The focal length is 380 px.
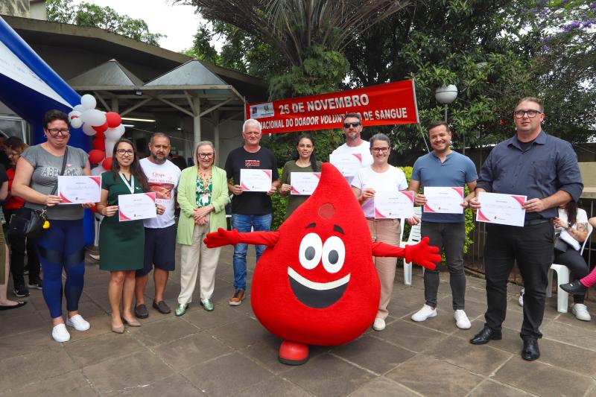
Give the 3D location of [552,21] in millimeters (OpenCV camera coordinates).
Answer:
(7000, -4878, 10492)

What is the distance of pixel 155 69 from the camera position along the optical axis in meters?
11.6

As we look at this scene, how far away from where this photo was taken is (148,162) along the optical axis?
3904 millimetres

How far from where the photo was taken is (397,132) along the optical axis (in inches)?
397

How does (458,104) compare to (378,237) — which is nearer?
(378,237)

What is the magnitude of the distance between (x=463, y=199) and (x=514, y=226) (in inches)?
19.6

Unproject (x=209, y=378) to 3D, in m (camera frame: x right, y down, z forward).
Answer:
(-0.64, 1.30, 2.75)

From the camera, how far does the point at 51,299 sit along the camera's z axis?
133 inches

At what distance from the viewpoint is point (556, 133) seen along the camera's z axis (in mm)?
10211

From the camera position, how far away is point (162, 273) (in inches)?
158

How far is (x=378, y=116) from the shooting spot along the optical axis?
8.16 metres

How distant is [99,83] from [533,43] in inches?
443

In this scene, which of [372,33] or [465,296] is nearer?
[465,296]

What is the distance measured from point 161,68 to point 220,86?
410 centimetres

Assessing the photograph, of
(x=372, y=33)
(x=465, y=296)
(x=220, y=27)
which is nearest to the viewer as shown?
(x=465, y=296)

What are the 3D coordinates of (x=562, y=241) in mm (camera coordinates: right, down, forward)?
(2965, 484, 4270)

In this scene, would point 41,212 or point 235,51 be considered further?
point 235,51

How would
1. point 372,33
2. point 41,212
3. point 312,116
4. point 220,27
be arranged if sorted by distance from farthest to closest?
point 220,27
point 372,33
point 312,116
point 41,212

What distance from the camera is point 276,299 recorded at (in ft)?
9.43

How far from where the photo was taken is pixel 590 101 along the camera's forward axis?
9.57 m

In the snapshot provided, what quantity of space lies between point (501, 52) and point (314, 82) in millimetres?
5614

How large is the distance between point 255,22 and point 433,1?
4.76 m

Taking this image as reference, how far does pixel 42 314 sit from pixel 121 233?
1484 millimetres
